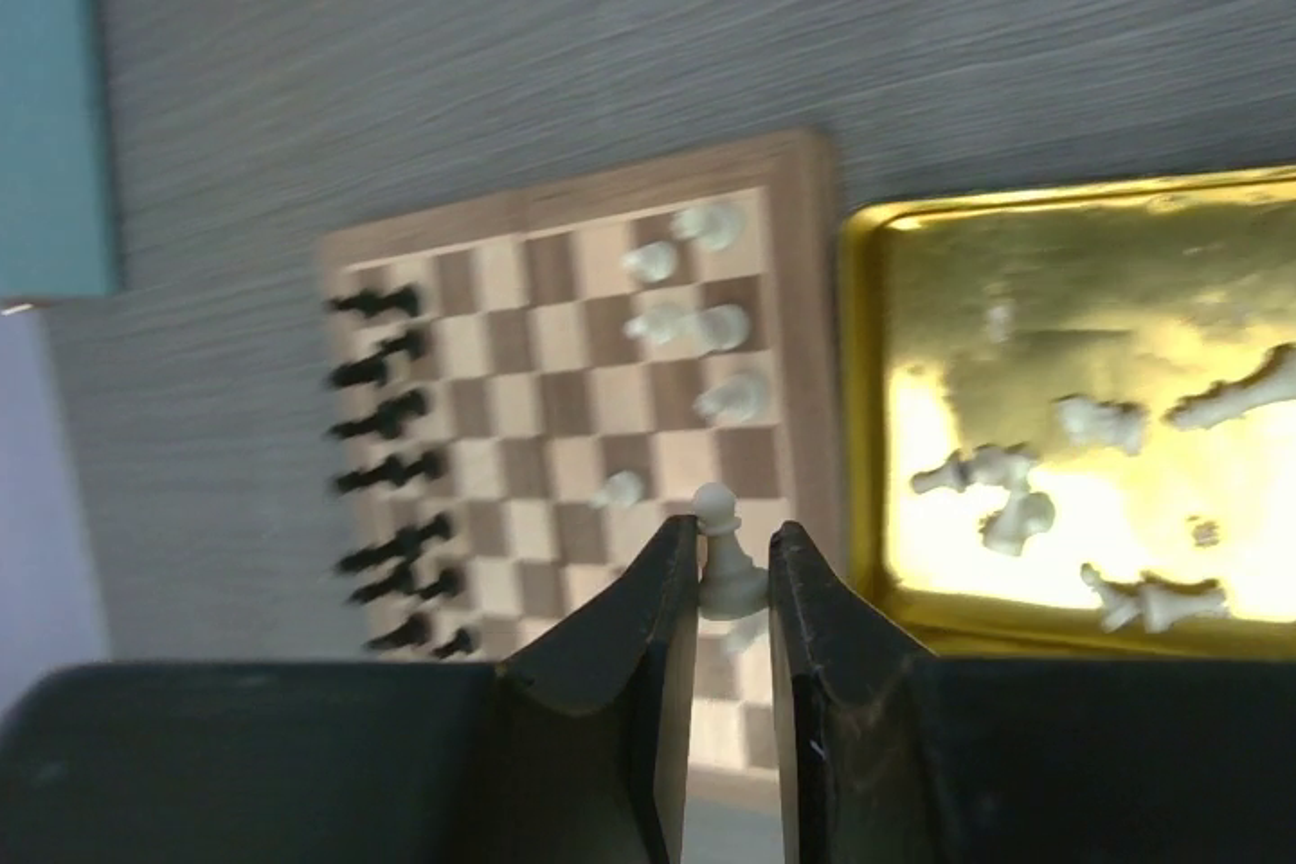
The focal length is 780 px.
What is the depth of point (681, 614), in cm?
10.1
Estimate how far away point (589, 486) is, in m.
0.364
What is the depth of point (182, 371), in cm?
52.9
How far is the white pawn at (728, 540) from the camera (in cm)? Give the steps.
Physical size ≈ 2.4 cm
Edges: (725, 487), (734, 618)
Size in pixels = √((734 − 725)² + (618 − 487)²) = 131 px
Distance = focal length × physical size ÷ size in pixels = 780 × 2.4 ÷ 131 = 14.3 cm
